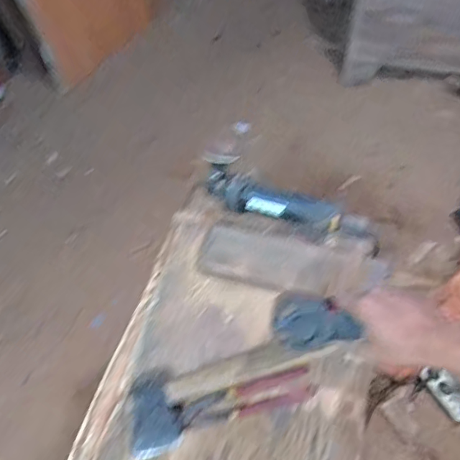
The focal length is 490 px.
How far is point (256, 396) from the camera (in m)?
0.712
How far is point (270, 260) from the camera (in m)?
0.825
